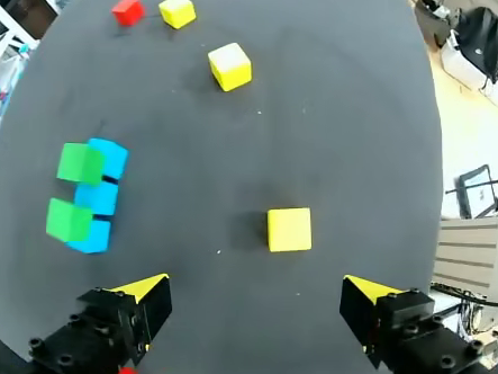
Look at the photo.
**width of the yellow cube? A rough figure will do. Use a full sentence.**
The yellow cube has a width of 31 millimeters.

